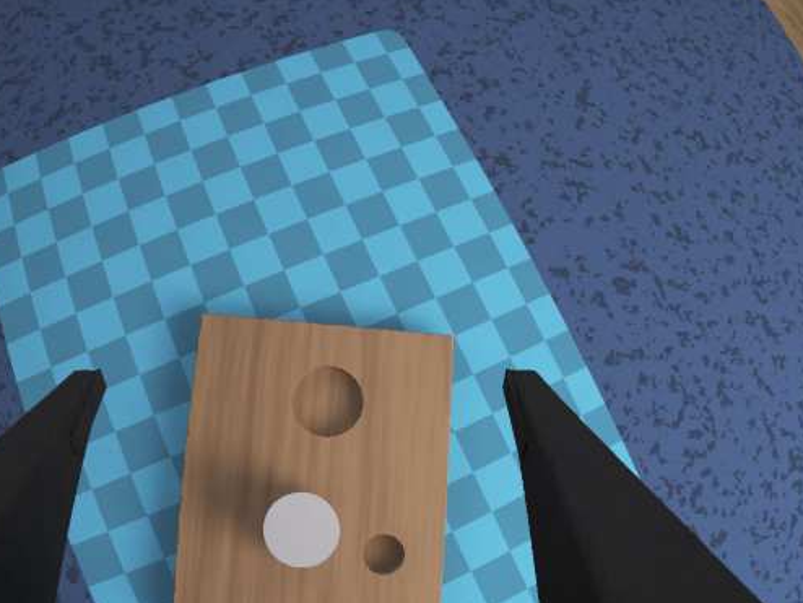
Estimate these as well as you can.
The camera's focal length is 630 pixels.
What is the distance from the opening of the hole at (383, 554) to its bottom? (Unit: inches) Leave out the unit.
0.3
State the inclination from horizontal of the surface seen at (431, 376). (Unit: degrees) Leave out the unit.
0
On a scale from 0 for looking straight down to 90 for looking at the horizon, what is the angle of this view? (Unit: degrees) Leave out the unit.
19
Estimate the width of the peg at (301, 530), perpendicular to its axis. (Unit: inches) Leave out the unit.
1.3
